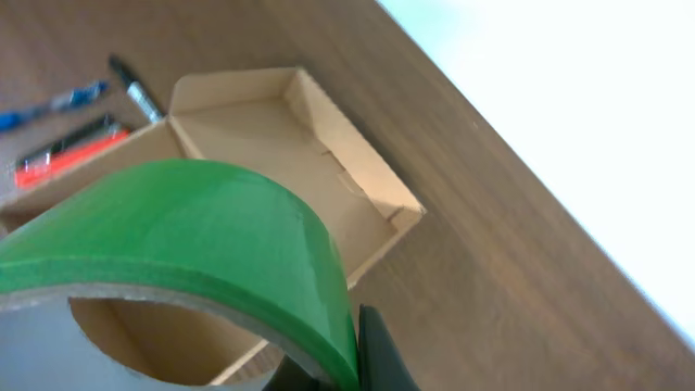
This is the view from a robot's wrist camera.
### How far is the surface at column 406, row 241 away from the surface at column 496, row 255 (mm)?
approx. 110 mm

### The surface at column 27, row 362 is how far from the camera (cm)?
approx. 8.2 cm

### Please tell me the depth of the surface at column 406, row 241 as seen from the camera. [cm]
approx. 39.5 cm

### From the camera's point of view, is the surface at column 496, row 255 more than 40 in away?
no

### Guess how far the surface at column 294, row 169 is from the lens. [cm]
approx. 32.8 cm

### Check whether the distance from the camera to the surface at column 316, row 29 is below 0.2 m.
no

